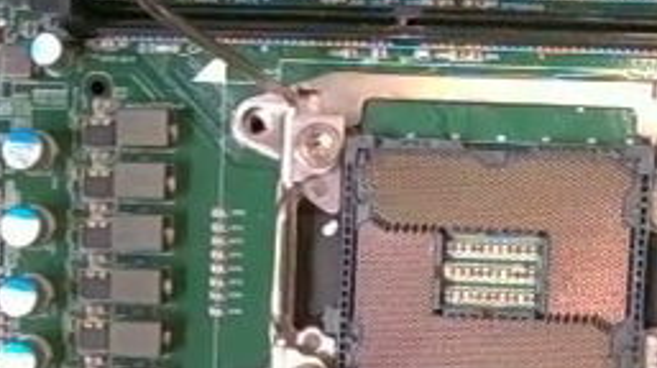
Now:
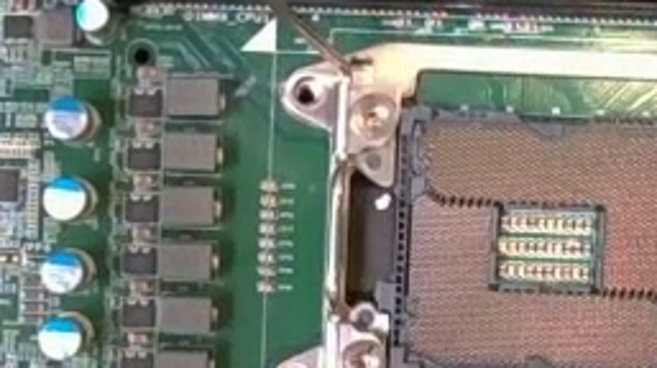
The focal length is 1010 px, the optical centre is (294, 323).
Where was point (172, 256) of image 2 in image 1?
[125, 281]
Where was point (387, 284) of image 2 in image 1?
[333, 309]
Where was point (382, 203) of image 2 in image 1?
[329, 229]
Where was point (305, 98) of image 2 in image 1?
[256, 127]
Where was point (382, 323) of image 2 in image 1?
[328, 346]
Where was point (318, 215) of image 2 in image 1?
[266, 242]
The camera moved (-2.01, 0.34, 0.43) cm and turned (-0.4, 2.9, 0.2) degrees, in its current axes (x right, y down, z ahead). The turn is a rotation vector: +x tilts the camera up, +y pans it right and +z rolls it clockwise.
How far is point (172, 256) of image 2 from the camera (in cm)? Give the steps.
In image 1: (125, 281)
Lens distortion: small
Without the rotation = (125, 281) rotated by (0.4, -2.9, -0.2) degrees = (72, 274)
Disparity in x = 72 - 172 = -100 px
Pixels from centre = 72 - 294 = -222 px
Depth = (focal length * move right - pixels from centre * move ahead) / disparity = (1010 * (-2.01) - (-222) * 0.43) / (-100) = (-2030.1 - (-95.46)) / (-100) = -1934.64 / (-100) = 19.3 cm
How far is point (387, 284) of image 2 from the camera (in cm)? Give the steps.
In image 1: (333, 309)
Lens distortion: small
Without the rotation = (333, 309) rotated by (0.4, -2.9, -0.2) degrees = (282, 302)
Disparity in x = 282 - 387 = -105 px
Pixels from centre = 282 - 294 = -12 px
Depth = (focal length * move right - pixels from centre * move ahead) / disparity = (1010 * (-2.01) - (-12) * 0.43) / (-105) = (-2030.1 - (-5.16)) / (-105) = -2024.94 / (-105) = 19.3 cm
